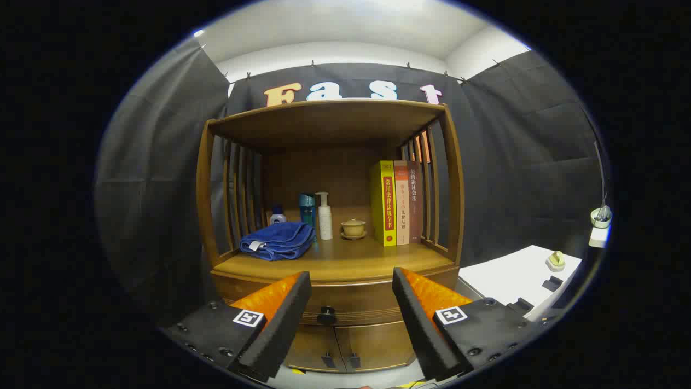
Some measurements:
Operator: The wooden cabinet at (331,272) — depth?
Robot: 335 millimetres
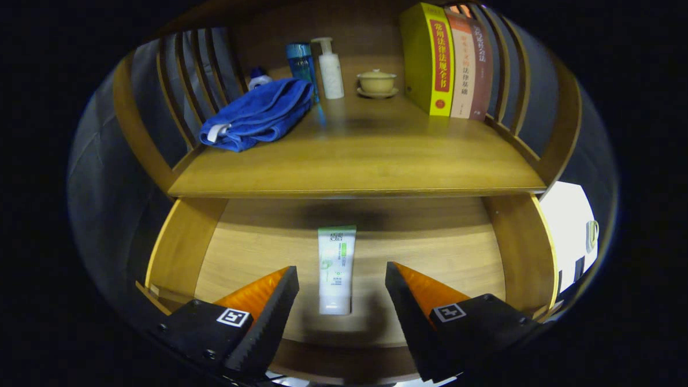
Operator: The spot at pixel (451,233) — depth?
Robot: 256 millimetres
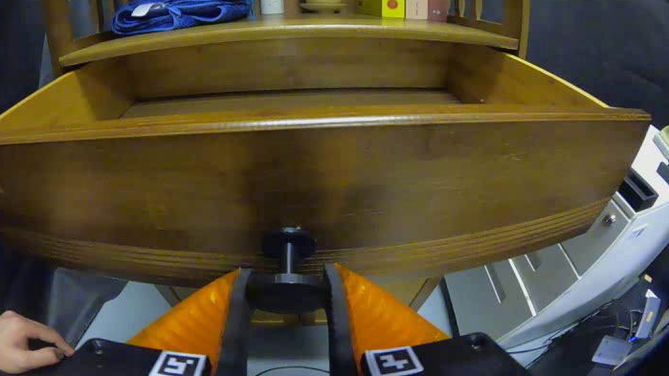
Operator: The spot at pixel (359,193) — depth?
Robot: 136 millimetres
